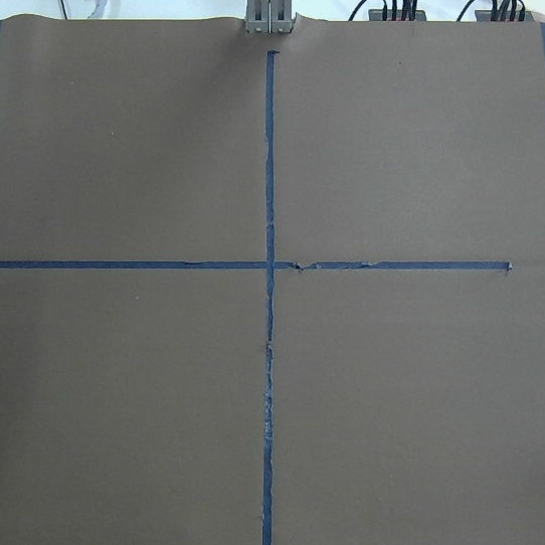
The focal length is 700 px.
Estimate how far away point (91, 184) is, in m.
0.937
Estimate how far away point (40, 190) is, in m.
0.933
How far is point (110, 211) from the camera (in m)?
0.926
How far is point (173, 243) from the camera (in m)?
0.908
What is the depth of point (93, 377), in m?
0.841
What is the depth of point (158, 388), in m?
0.839
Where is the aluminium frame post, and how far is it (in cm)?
(268, 10), 99.2 cm
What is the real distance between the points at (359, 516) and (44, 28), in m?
0.828
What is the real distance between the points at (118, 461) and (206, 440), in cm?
10.4
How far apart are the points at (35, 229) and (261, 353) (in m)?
0.343
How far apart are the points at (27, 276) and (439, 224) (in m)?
0.539
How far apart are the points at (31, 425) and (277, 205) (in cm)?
41.6
